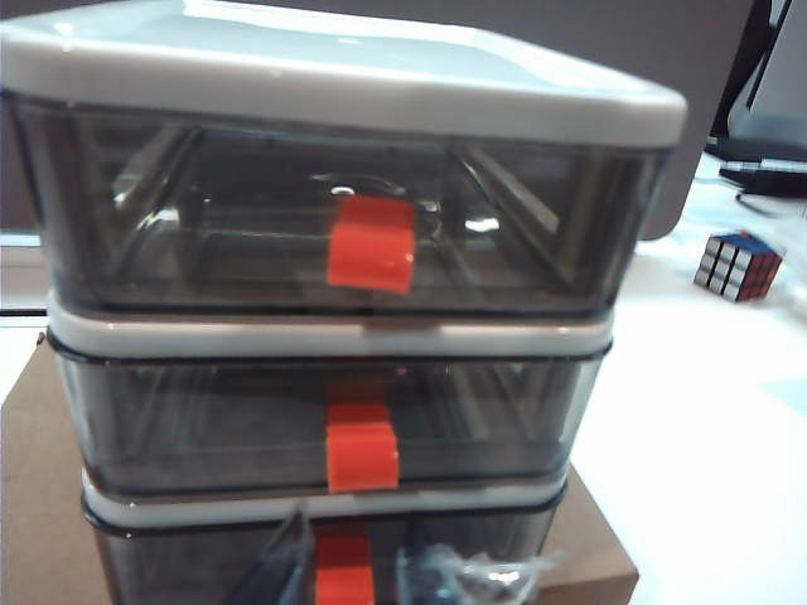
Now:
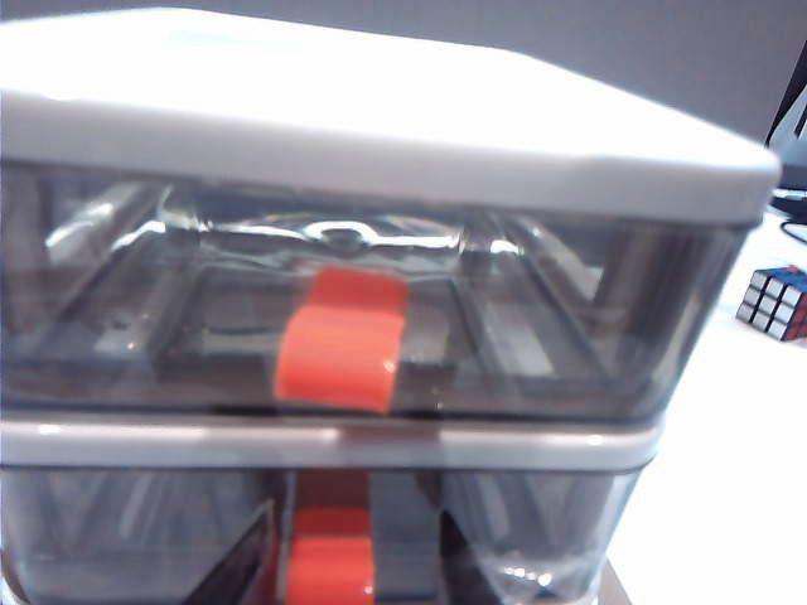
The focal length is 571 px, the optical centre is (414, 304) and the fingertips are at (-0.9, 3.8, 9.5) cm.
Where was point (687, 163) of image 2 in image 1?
[623, 100]
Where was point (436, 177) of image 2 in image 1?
[432, 113]
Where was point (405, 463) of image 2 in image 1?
[416, 350]
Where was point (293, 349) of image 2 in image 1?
[338, 246]
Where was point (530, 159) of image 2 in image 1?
[503, 97]
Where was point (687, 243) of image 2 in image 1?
[626, 166]
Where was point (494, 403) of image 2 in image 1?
[483, 303]
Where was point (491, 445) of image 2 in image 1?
[483, 335]
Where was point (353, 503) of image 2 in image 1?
[373, 400]
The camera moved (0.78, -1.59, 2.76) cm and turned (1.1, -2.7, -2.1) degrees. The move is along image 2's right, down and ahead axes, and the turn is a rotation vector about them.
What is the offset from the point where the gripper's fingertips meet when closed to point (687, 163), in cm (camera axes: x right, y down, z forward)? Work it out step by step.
Same point in image 1: (623, 100)
Lens distortion: small
With the camera's turn undone = (623, 100) rotated by (-1.1, 2.7, 2.1) degrees = (660, 117)
Shift in y = 117 - 163 = -46 px
Pixels from centre = 117 - 304 = -187 px
Depth = (focal length · move down - pixels from centre · move ahead) / shift = (571 · (-1.59) - (-187) · 2.76) / (-46) = (-907.89 - (-516.12)) / (-46) = -391.77 / (-46) = 8.5 cm
Right of the camera = (x - centre x) · depth / focal length = (687 - 414) · 8.5 / 571 = 4.1 cm
Down from the camera = (y - centre y) · depth / focal length = (163 - 304) · 8.5 / 571 = -2.1 cm
Offset = (right, down, depth) - fingertips = (4.1, -2.1, 8.5) - (-0.9, 3.8, 9.5) = (5.0, -5.9, -1.0) cm
Between the fingers? no
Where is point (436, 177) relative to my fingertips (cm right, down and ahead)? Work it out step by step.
Same point in image 1: (432, 113)
Lens distortion: small
With the camera's turn undone = (432, 113) rotated by (-1.1, 2.7, 2.1) degrees = (466, 126)
Shift in y = 126 - 177 = -51 px
Pixels from centre = 126 - 304 = -178 px
Depth = (focal length · move down - pixels from centre · move ahead) / shift = (571 · (-1.59) - (-178) · 2.76) / (-51) = (-907.89 - (-491.28)) / (-51) = -416.61 / (-51) = 8.2 cm
Right of the camera = (x - centre x) · depth / focal length = (436 - 414) · 8.2 / 571 = 0.3 cm
Down from the camera = (y - centre y) · depth / focal length = (177 - 304) · 8.2 / 571 = -1.8 cm
Offset = (right, down, depth) - fingertips = (0.3, -1.8, 8.2) - (-0.9, 3.8, 9.5) = (1.2, -5.6, -1.3) cm
Between the fingers? no
